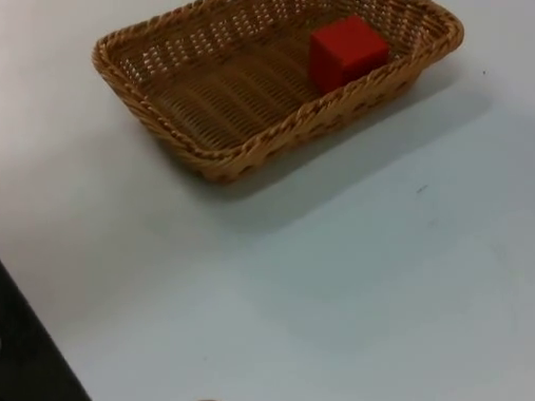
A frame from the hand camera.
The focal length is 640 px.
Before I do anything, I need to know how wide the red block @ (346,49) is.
6.6 cm
